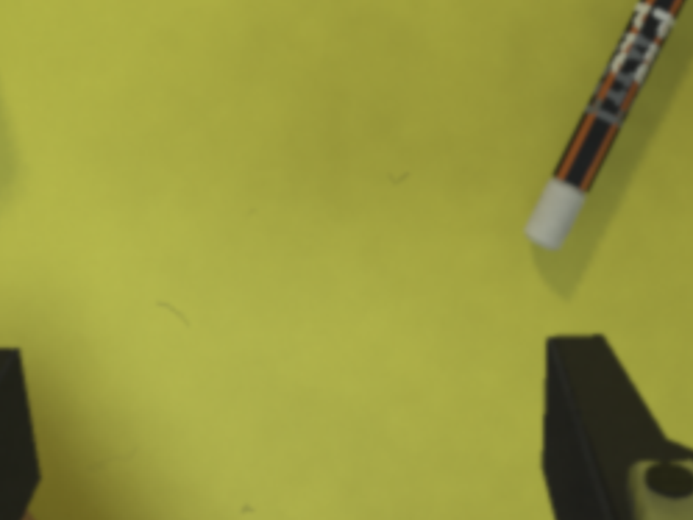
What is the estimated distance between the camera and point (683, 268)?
20.6 centimetres

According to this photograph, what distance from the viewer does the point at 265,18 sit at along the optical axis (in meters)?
0.206

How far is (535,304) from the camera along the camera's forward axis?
0.688 feet

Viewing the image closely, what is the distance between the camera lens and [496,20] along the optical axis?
20.2 centimetres

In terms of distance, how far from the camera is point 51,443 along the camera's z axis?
0.223 meters

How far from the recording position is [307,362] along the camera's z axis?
21.5cm

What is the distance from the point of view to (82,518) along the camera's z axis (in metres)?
0.224

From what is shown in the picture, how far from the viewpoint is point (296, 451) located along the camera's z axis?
21.8 centimetres

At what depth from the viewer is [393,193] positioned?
209mm
